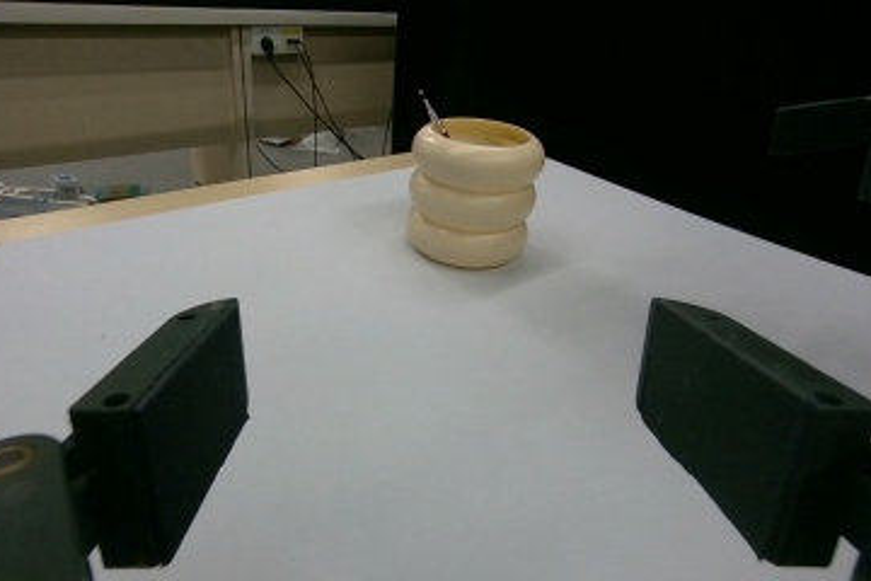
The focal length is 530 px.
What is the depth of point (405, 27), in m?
1.391
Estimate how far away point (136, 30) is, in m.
1.377
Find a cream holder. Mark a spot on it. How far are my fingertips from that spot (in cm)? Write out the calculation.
Where the fingertips would meet: pixel (446, 325), depth ≈ 11.4 cm
Cream holder: pixel (477, 165), depth ≈ 37.3 cm
Forward = object depth - fingertip depth = 37.3 - 11.4 = 25.9 cm
Right of the fingertips ≈ 4.4 cm
Down from the fingertips ≈ -9.6 cm
Straight-line distance = √(forward² + right² + down²) = √(25.9² + 4.4² + (-9.6)²) = 28.0 cm
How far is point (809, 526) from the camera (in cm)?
6.9
